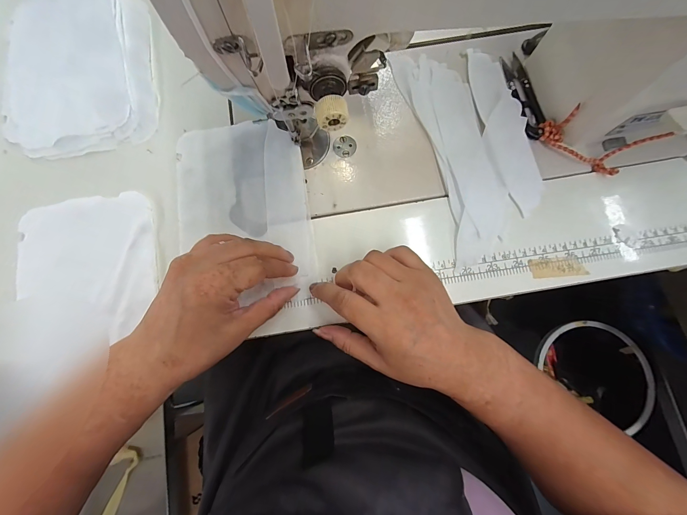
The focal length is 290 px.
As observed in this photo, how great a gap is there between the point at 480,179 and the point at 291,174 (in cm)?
19.1

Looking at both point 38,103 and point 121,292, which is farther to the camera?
point 38,103

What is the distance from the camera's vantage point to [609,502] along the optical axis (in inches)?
8.71

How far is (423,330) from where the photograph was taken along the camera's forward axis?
22.1 centimetres

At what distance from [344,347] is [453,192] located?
7.25 inches

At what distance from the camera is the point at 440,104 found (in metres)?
0.310

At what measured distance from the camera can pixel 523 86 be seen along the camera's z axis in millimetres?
313

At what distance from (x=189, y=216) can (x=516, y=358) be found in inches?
12.88

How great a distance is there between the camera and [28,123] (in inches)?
12.32

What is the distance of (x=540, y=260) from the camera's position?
0.282m

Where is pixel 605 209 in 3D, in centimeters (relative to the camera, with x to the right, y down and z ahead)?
(26.0, -4.8, 29.0)

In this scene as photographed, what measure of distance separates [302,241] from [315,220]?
0.025m

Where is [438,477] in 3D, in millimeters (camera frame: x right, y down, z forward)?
(70, 162, 216)

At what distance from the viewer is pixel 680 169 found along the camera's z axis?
29.7 cm

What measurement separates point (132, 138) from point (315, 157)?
0.646 ft

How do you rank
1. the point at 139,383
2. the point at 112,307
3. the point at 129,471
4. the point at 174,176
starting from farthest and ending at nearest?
the point at 129,471
the point at 174,176
the point at 112,307
the point at 139,383

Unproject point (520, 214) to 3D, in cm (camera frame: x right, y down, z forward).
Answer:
(17.4, -4.2, 29.0)

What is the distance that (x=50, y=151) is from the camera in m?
0.310

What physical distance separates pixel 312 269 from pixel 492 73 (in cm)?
28.4

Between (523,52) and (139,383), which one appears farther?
(523,52)

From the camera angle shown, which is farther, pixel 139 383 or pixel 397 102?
pixel 397 102

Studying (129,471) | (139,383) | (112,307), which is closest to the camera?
(139,383)

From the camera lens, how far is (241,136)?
0.311m
